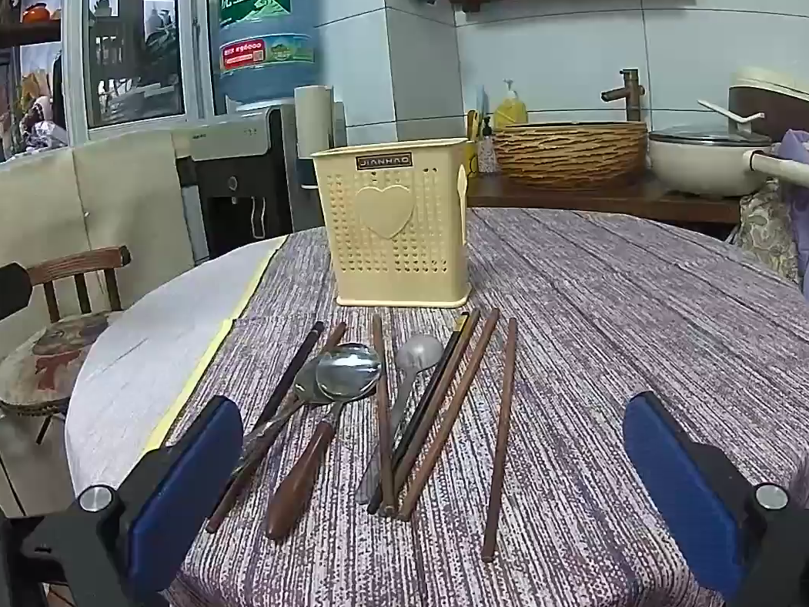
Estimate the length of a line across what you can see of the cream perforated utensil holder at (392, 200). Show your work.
True span ≈ 13.4 cm
Edges: (327, 226), (465, 222)
Span in pixels = √((465 - 327)² + (226 - 222)²) = 138 px
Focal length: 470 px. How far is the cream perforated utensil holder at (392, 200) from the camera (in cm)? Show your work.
Depth = focal length × true span / span in pixels = 470 × 13.4 / 138 = 45.6 cm
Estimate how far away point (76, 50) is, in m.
0.812
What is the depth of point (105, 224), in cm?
93.6
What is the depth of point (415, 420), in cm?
27.8
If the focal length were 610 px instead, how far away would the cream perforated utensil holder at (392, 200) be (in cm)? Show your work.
Depth = focal length × true span / span in pixels = 610 × 13.4 / 138 = 59.2 cm
